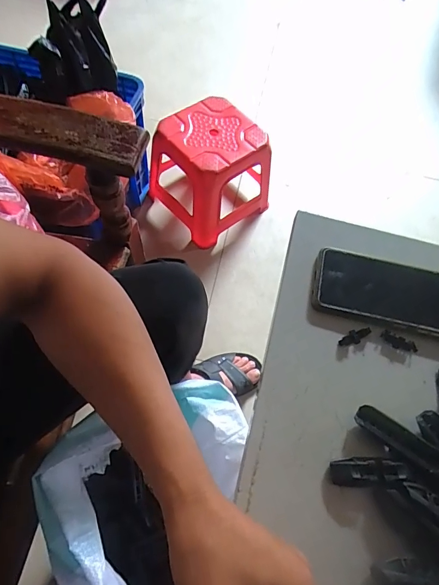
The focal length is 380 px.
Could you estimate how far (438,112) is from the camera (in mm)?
1363

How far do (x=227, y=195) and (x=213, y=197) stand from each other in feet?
0.676

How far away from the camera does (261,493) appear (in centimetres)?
31.7

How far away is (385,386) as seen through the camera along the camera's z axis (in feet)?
1.195

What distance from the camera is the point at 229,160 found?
2.944 ft

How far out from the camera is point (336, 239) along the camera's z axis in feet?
1.390

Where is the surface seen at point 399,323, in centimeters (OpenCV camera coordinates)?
(18.2, 3.1, 38.4)

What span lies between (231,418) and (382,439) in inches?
8.28

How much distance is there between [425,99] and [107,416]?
161.3 centimetres

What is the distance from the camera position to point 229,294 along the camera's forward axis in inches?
40.01

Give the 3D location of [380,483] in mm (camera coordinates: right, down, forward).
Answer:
(131, 155, 309)

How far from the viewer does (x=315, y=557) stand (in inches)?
11.79

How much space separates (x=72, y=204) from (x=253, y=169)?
0.504 m

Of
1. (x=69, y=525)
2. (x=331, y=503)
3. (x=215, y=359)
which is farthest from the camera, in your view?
(x=215, y=359)

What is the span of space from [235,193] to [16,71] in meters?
0.637

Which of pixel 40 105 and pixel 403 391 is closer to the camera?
pixel 403 391

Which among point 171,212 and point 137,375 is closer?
point 137,375

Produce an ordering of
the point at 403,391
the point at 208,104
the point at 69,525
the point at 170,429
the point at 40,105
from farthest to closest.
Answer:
the point at 208,104, the point at 40,105, the point at 69,525, the point at 403,391, the point at 170,429

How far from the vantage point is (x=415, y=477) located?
0.315 meters

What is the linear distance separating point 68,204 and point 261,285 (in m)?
0.514

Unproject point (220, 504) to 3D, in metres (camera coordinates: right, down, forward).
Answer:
(0.001, 0.143, 0.257)

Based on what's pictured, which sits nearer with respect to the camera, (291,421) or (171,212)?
(291,421)

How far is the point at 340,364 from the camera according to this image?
37.2 cm
